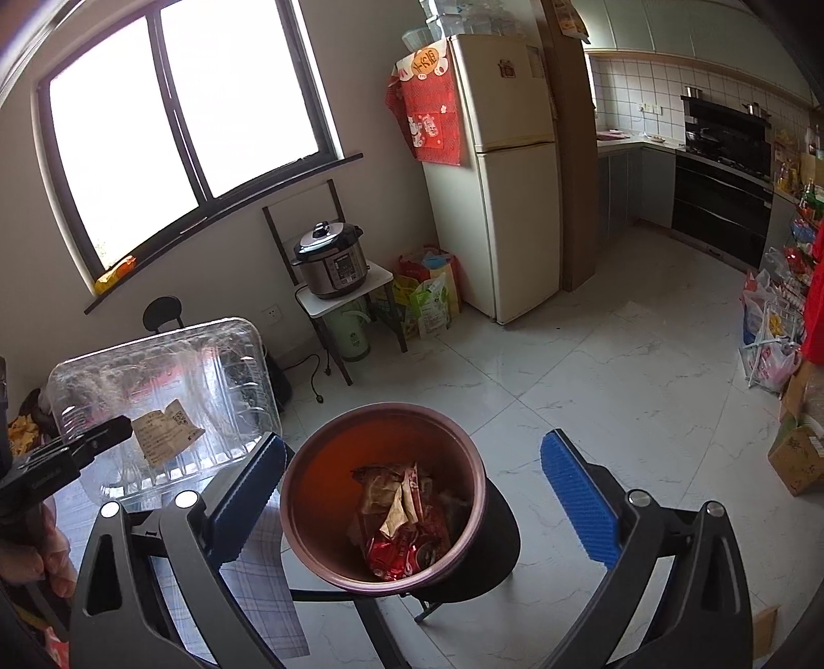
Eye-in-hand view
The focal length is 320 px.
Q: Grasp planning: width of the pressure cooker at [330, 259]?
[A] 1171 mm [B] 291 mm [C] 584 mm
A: [B] 291 mm
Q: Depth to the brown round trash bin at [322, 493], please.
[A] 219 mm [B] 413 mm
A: [B] 413 mm
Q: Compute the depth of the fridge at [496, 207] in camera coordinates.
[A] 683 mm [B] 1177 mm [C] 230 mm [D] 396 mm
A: [B] 1177 mm
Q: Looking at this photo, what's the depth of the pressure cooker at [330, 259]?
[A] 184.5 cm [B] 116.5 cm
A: [B] 116.5 cm
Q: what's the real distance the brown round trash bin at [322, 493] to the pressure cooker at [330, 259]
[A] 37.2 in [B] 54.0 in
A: [A] 37.2 in
